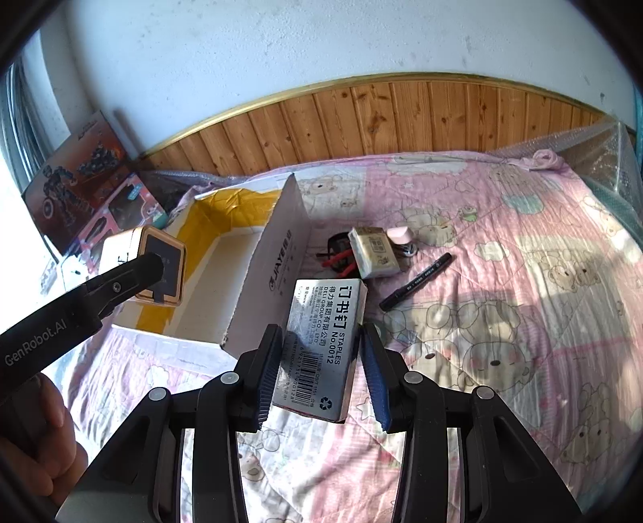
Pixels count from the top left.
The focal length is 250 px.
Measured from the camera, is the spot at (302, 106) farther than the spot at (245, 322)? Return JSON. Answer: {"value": true}
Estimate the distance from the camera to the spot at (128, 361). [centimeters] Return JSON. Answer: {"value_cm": 35.8}
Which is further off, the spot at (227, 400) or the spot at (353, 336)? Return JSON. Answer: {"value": "spot at (353, 336)"}
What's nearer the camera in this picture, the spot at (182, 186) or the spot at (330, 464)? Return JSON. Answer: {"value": "spot at (330, 464)"}
